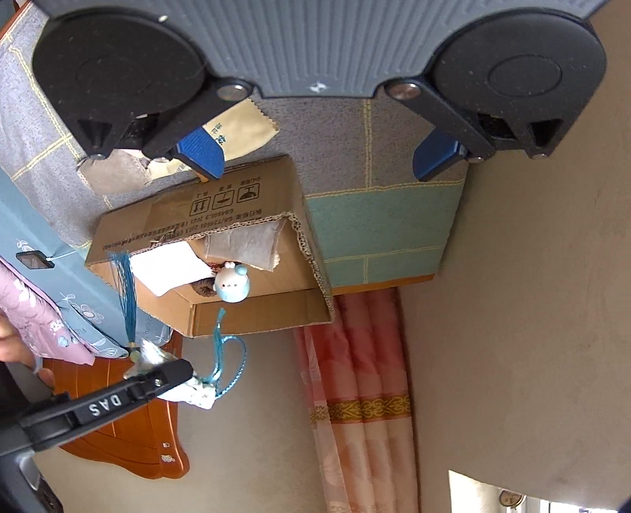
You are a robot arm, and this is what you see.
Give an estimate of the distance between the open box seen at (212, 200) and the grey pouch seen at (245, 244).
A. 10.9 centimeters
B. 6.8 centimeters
B
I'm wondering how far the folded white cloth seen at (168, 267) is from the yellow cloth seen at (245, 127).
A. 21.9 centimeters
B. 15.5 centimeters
A
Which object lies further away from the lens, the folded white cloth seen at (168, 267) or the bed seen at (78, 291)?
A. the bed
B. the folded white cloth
A
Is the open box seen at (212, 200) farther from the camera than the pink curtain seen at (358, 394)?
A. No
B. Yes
A
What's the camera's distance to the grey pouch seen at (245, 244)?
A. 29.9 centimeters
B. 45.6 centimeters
A
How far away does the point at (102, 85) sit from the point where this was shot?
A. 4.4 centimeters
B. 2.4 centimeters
A
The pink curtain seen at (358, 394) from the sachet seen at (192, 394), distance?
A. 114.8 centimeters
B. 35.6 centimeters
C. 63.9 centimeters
C
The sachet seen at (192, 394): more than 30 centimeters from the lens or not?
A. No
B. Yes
A
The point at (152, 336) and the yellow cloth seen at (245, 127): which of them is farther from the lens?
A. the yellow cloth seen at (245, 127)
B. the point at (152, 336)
B
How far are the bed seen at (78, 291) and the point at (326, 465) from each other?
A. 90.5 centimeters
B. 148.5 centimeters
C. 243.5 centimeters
A
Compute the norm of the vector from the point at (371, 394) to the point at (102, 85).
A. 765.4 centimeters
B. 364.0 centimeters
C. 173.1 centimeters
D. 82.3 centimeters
D
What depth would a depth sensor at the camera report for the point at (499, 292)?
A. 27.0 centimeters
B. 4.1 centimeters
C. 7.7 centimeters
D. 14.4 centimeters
A
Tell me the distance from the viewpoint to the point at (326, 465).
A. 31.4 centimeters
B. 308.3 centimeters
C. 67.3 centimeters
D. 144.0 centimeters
C
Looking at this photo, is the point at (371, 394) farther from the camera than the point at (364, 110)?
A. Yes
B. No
A
